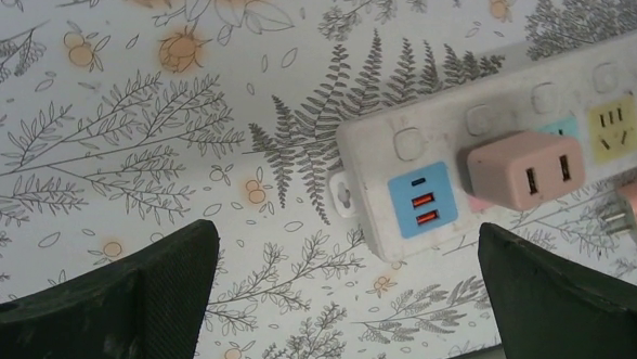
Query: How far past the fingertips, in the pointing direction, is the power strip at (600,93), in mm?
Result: 113 mm from the fingertips.
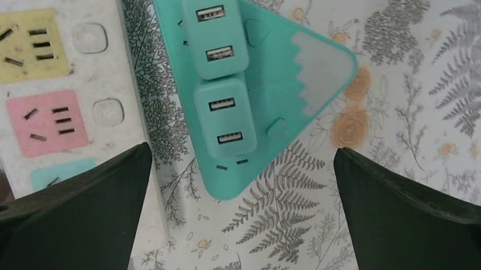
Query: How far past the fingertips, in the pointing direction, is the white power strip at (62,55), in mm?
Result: 49 mm from the fingertips.
